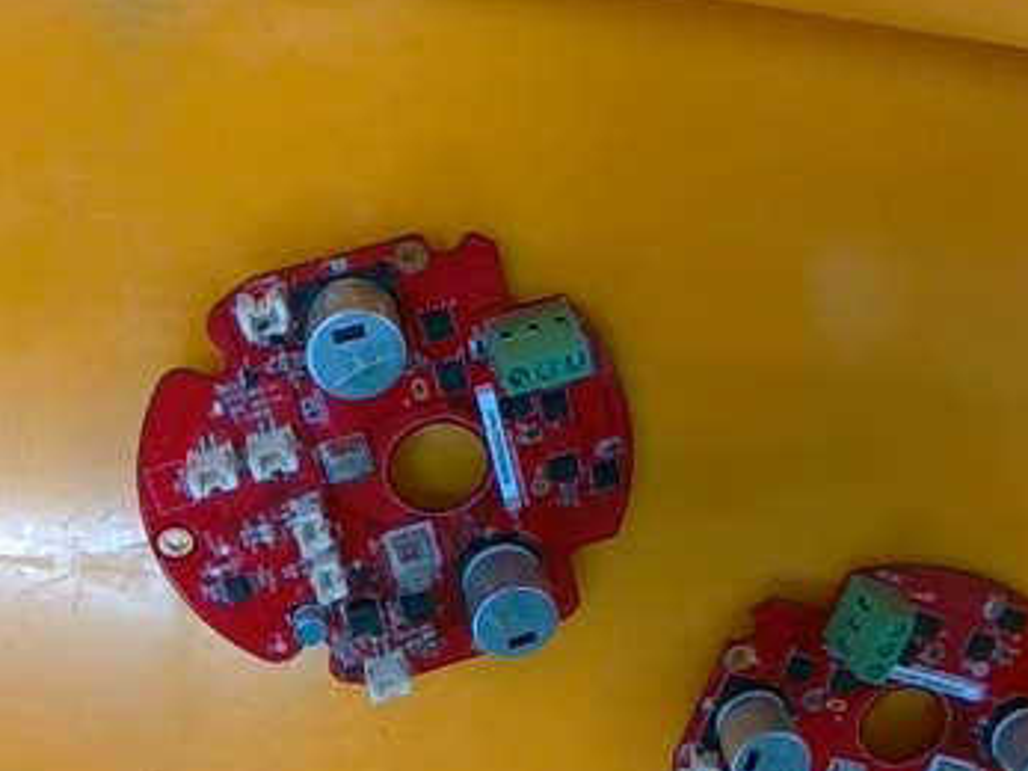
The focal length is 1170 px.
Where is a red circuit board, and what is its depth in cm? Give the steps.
Pixel: (567, 467)
Opposite edges: (143, 519), (624, 403)
Apparent size = sqrt((624 - 143)^2 + (519 - 403)^2) = 495 px
Physical size ≈ 9.1 cm
Distance = focal length * physical size / apparent size = 1170 * 9.1 / 495 = 21.5 cm
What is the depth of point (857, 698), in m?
0.248
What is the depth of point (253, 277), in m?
0.210
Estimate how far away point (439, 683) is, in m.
0.250
